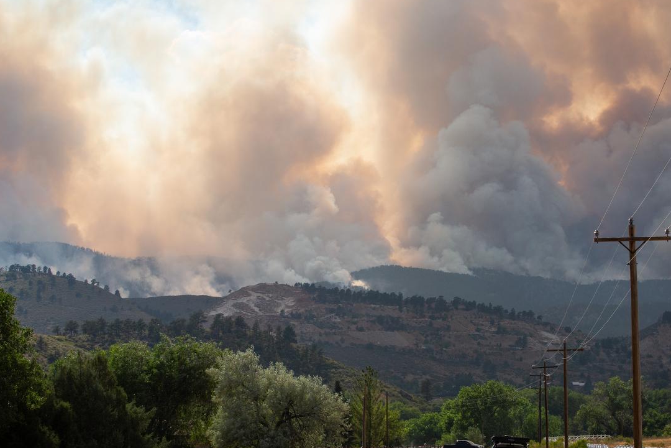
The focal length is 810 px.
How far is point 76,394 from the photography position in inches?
3162

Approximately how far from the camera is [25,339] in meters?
73.7

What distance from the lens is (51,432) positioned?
7332 centimetres

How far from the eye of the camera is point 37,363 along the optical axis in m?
73.9

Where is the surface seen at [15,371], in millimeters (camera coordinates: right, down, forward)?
(-26966, 12414, 69776)

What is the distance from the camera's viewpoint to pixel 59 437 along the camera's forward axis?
7499cm

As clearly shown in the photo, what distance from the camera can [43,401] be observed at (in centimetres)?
7518

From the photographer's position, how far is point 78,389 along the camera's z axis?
80558 mm

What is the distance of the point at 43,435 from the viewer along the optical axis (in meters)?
72.1

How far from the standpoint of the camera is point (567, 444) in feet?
250
